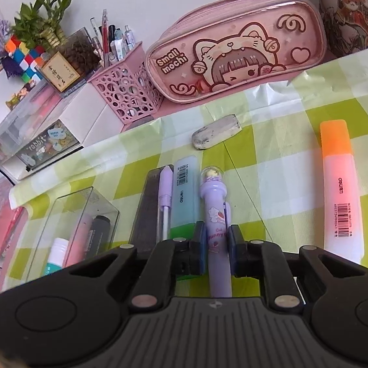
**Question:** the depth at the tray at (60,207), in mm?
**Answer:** 301 millimeters.

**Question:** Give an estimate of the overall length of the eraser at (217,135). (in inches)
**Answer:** 2 inches.

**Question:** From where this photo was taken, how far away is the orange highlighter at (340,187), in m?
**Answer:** 0.14 meters.

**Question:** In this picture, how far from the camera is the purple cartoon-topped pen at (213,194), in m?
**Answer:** 0.18 meters.

